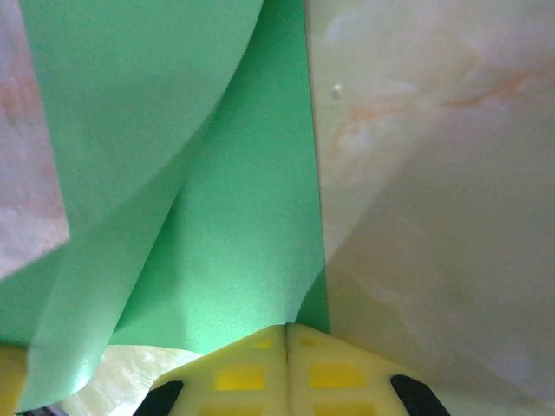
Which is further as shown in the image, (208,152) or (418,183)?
(208,152)

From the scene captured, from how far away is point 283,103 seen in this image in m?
0.071

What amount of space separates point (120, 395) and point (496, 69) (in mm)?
232

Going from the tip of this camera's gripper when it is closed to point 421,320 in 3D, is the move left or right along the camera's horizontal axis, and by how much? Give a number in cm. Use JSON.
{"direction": "right", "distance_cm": 2.8}

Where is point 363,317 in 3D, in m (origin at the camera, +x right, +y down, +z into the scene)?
(0.019, 0.025, 0.078)

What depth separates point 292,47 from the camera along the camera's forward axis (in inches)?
2.59

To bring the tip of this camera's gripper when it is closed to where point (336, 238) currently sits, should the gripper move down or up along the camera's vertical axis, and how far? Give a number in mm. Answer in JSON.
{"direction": "up", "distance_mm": 30}

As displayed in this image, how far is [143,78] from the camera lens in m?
0.094

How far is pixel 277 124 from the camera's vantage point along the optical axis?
0.241ft

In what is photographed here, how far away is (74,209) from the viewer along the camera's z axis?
0.147m

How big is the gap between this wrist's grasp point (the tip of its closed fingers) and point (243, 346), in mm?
19

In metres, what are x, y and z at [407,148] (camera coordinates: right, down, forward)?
(0.023, -0.011, 0.060)

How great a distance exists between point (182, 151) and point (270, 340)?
0.054 m

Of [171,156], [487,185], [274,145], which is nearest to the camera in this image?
[487,185]

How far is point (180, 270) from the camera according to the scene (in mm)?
107

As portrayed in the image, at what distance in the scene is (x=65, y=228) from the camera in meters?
0.160

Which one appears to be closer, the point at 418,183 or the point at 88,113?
the point at 418,183

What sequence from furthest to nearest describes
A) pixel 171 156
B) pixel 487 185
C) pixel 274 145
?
pixel 171 156 > pixel 274 145 > pixel 487 185

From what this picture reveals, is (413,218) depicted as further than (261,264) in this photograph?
No

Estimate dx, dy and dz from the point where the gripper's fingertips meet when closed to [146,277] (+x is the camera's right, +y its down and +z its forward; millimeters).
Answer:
(-48, -12, 24)

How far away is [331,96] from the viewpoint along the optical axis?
65 mm

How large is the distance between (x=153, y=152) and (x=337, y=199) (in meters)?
0.062

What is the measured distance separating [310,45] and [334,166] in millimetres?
24

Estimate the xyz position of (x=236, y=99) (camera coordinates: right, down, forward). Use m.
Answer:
(-0.010, -0.025, 0.077)

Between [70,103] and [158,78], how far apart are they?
0.052 meters

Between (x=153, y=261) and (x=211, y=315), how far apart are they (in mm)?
27

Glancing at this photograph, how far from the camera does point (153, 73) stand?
9.1cm
